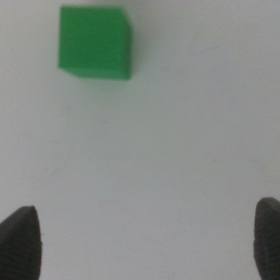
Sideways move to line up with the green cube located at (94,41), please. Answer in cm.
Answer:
3.8 left
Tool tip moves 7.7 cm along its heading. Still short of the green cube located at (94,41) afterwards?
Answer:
yes
